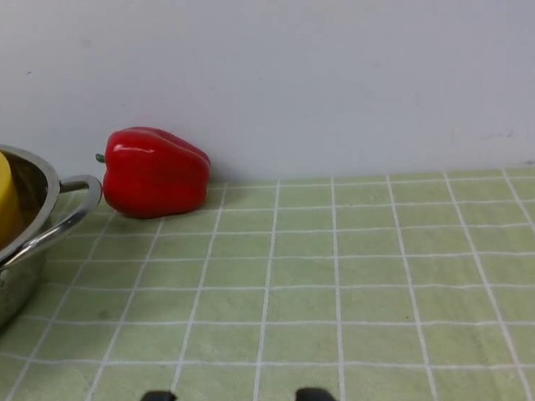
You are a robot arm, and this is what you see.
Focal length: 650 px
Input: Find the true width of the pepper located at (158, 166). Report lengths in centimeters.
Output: 7.8
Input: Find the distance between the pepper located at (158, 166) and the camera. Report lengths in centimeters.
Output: 45.7
